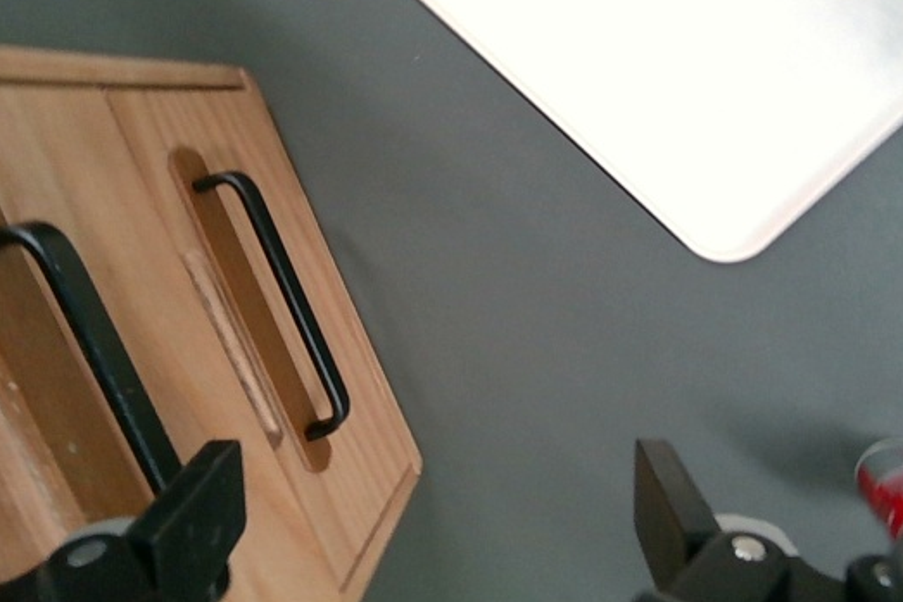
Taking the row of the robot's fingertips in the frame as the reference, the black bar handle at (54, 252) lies above it.
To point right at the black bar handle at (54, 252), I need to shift 0.143 metres to the left and 0.031 metres up.
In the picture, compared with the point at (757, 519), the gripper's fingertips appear higher.
